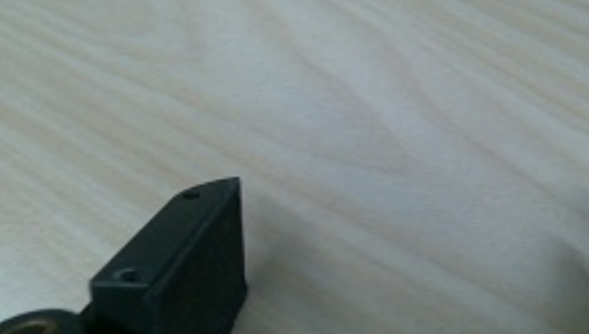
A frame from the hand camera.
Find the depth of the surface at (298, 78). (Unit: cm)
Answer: 12.9 cm.
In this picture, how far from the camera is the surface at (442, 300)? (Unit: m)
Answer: 0.101 m.
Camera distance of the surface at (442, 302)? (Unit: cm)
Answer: 10.1 cm.
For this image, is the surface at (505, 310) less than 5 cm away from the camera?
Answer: No.
